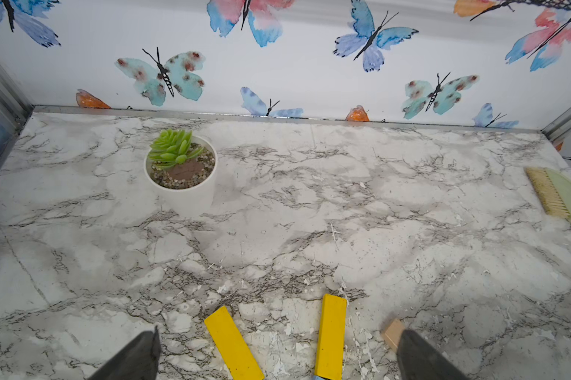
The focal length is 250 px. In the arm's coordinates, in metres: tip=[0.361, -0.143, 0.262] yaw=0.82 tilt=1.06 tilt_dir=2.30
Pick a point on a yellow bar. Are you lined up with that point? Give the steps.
Yellow bar: at (236, 354)
Spot straight below the gripper: (241, 363)
Gap right in the picture ≈ -0.006 m
Gap up in the picture ≈ 0.008 m
Picture right, in the arm's axes = (cos(yaw), sin(yaw)) = (cos(0.82), sin(0.82)) = (0.682, 0.731)
Picture up, in the arm's axes = (-sin(yaw), cos(yaw)) = (-0.731, 0.682)
Move = gap right × picture right + gap up × picture up = -0.006 × (0.682, 0.731) + 0.008 × (-0.731, 0.682) = (-0.010, 0.001) m
Goal = tip + move = (0.361, -0.143) + (-0.010, 0.001) = (0.351, -0.142) m
Distance to move = √((-0.010)² + 0.001²) = 0.010 m
Lined up (within 0.02 m)? 0.010 < 0.02, so yes
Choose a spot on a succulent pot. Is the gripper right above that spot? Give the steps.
Succulent pot: at (192, 200)
Spot straight below the gripper: (241, 363)
Gap right in the picture ≈ -0.080 m
Gap up in the picture ≈ 0.174 m
Picture right, in the arm's axes = (cos(yaw), sin(yaw)) = (cos(0.82), sin(0.82)) = (0.682, 0.731)
Picture up, in the arm's axes = (-sin(yaw), cos(yaw)) = (-0.731, 0.682)
Move = gap right × picture right + gap up × picture up = -0.080 × (0.682, 0.731) + 0.174 × (-0.731, 0.682) = (-0.182, 0.060) m
Goal = tip + move = (0.361, -0.143) + (-0.182, 0.060) = (0.179, -0.083) m
Distance to move = √((-0.182)² + 0.060²) = 0.192 m
Lined up (within 0.02 m)? 0.192 ≥ 0.02, so no
